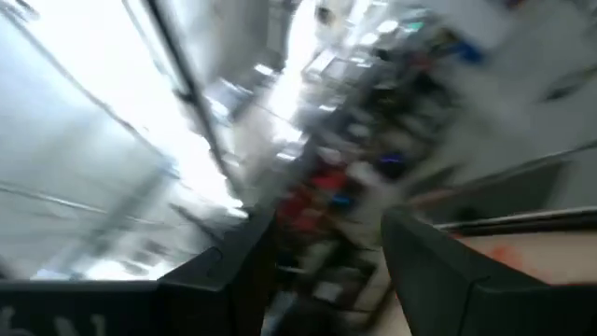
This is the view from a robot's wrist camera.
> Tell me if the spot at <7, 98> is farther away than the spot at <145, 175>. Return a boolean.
false
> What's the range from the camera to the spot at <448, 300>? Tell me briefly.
0.2 ft from the camera.
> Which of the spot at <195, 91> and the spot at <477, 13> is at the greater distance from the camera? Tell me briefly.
The spot at <477, 13>, I'd say.
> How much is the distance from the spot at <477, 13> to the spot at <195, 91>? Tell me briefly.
Roughly 9.2 ft.
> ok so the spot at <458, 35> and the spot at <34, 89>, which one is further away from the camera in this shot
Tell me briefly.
That would be the spot at <458, 35>.
